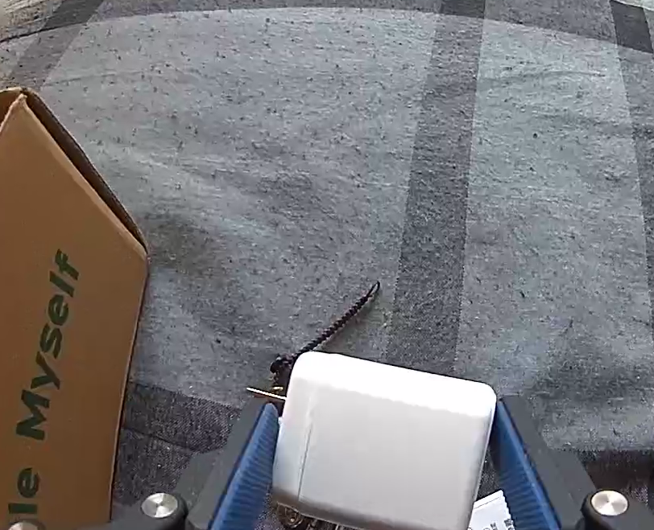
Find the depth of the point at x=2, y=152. The range from the camera to the point at x=2, y=152 is 12.5 cm.
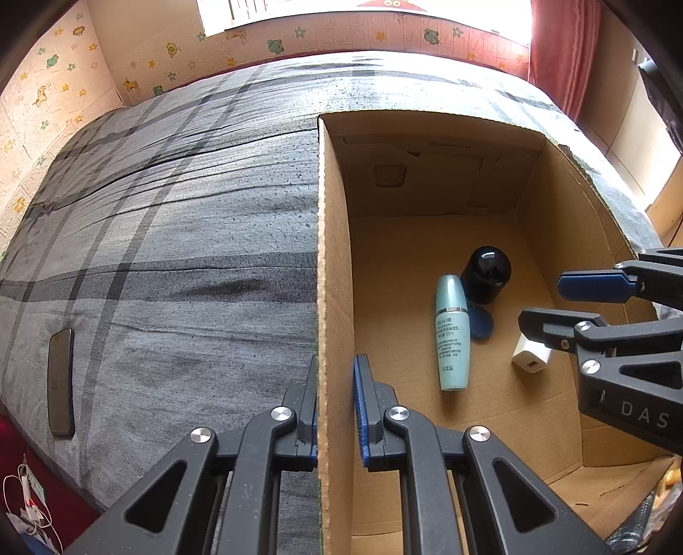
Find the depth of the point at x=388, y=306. The range from the camera to the point at x=388, y=306 is 20.7 cm.
